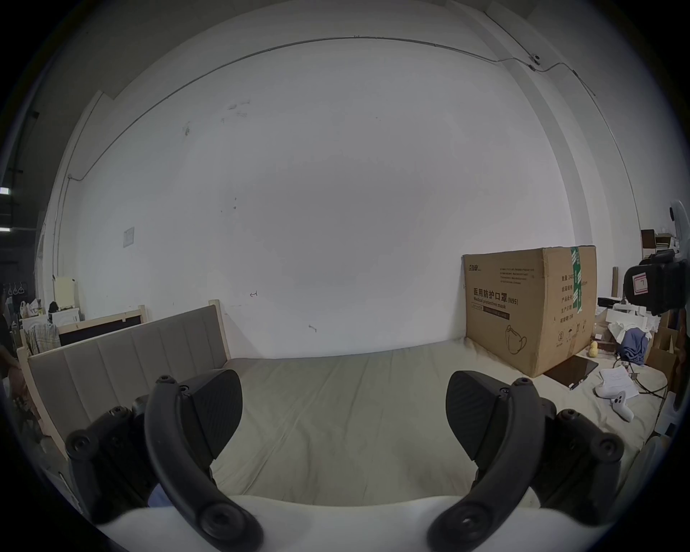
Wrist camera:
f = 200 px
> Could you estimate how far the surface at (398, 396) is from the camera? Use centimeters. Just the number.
64.3
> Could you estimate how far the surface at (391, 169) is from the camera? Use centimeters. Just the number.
108.4
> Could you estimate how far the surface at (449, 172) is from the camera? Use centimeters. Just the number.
107.0
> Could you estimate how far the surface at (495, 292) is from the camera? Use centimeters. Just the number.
79.9
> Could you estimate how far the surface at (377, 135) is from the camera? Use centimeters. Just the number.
107.5
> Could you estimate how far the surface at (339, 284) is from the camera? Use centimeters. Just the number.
111.9
